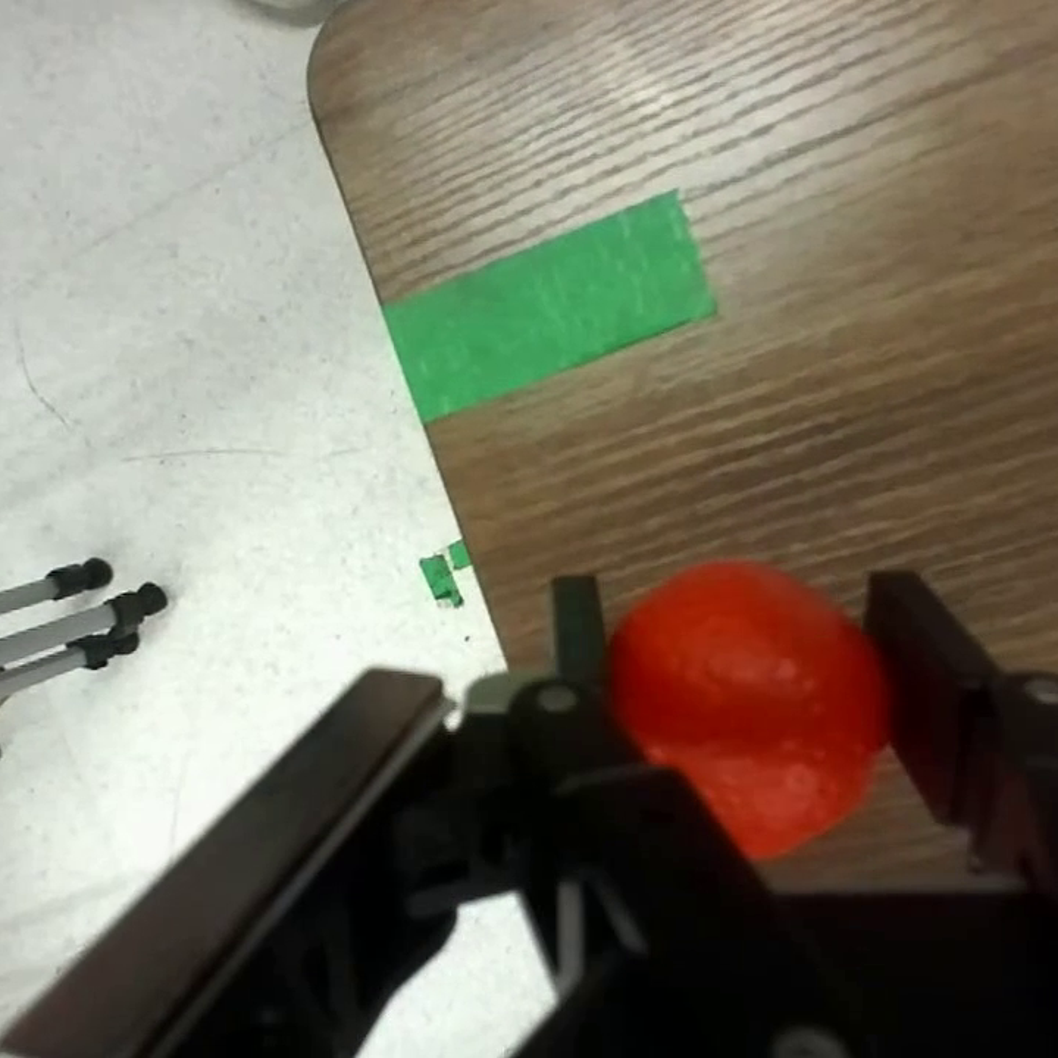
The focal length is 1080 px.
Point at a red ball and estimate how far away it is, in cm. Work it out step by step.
Pixel: (747, 707)
Endpoints: (653, 589), (861, 801)
Apparent size = sqrt((861 - 653)**2 + (801 - 589)**2) = 297 px
Actual size ~ 4.1 cm
Depth = focal length * actual size / apparent size = 1080 * 4.1 / 297 = 14.9 cm
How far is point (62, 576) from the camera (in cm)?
89.2
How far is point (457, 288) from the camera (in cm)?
20.0
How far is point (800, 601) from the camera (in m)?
0.16
